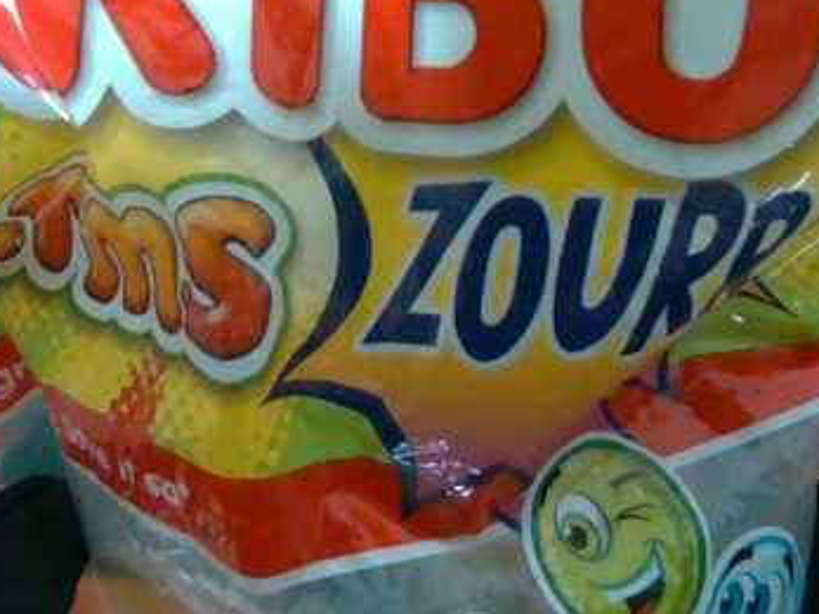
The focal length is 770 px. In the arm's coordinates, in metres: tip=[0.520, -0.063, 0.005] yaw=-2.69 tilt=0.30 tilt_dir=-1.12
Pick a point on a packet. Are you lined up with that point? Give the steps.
Packet: pixel (421, 178)
Going straight down, the gripper lands at: (418, 520)
Error right in the image ~ 0.000 m
Error up in the image ~ 0.043 m
Image right, in the arm's axes = (cos(yaw), sin(yaw)) = (cos(-2.69), sin(-2.69)) = (-0.900, -0.436)
Image up, in the arm's axes = (-sin(yaw), cos(yaw)) = (0.436, -0.900)
Move = error right * image right + error up * image up = 0.000 * (-0.900, -0.436) + 0.043 * (0.436, -0.900) = (0.019, -0.039) m
Goal = tip + move = (0.520, -0.063) + (0.019, -0.039) = (0.539, -0.102) m
Length of the move = sqrt(0.019**2 + (-0.039)**2) = 0.043 m
Lined up (within 0.02 m)? 0.043 >= 0.02, so no
